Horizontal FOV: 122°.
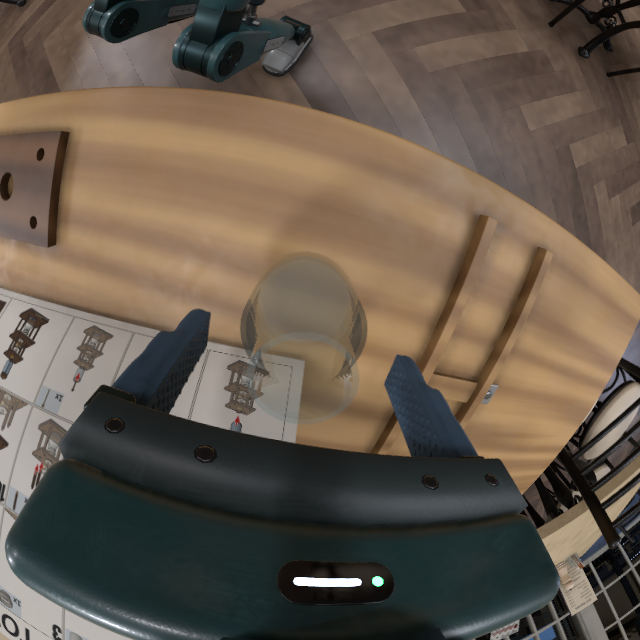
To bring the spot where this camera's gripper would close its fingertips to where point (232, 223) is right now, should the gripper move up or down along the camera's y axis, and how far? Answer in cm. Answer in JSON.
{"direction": "up", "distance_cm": 8.3}

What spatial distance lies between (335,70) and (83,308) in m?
0.920

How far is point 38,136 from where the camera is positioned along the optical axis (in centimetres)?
13.7

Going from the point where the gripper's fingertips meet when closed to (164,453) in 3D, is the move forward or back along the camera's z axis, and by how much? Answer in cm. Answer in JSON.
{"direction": "back", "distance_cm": 10.3}

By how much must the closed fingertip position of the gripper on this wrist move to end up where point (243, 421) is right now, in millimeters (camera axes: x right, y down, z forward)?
(-44, 55, 44)

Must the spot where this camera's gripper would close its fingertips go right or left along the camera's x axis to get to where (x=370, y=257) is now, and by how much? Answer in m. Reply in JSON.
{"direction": "right", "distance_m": 0.045}

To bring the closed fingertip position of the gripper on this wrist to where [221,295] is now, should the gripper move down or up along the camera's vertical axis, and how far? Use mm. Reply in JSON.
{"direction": "up", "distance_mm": 34}

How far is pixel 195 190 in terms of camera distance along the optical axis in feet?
0.605

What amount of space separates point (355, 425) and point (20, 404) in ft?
0.990

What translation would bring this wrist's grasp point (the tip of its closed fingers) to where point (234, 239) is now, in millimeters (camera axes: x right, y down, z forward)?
(-51, -72, 49)

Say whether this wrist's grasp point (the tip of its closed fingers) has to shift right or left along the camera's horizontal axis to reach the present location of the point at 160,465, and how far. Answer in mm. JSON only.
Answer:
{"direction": "left", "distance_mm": 21}

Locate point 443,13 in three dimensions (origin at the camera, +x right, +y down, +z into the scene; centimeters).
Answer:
(42.3, -105.0, 57.6)

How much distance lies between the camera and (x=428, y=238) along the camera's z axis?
20.5 cm

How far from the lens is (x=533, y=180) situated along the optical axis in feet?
2.709

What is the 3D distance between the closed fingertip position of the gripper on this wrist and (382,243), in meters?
0.104

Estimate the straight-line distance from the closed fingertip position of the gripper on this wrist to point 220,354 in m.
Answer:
0.098

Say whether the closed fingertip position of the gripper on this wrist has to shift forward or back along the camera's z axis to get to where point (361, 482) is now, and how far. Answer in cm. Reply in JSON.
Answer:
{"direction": "back", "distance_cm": 9.5}

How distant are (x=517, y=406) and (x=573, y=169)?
118.4 centimetres

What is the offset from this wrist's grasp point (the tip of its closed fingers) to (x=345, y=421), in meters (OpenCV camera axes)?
(0.033, 0.080, 0.119)

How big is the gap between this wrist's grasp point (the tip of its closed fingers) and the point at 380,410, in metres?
0.149
